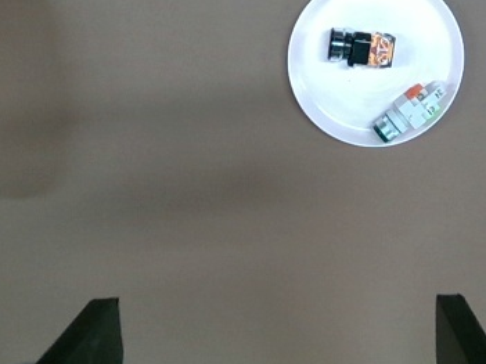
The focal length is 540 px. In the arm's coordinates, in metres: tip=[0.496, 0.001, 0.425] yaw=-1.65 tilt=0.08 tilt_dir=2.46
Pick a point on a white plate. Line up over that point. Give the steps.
White plate: at (342, 98)
Spot straight below the gripper: (317, 95)
Gap right in the picture ≈ 0.027 m
Gap up in the picture ≈ -0.005 m
Picture right, in the arm's axes = (cos(yaw), sin(yaw)) = (cos(-1.65), sin(-1.65)) = (-0.079, -0.997)
Picture up, in the arm's axes = (-sin(yaw), cos(yaw)) = (0.997, -0.079)
Move = gap right × picture right + gap up × picture up = 0.027 × (-0.079, -0.997) + (-0.005) × (0.997, -0.079) = (-0.007, -0.027) m
New position = tip + move = (0.496, 0.001) + (-0.007, -0.027) = (0.489, -0.026) m
Length of the move = √((-0.007)² + (-0.027)²) = 0.028 m
Lined up before the move (within 0.02 m)? 0.028 ≥ 0.02, so no
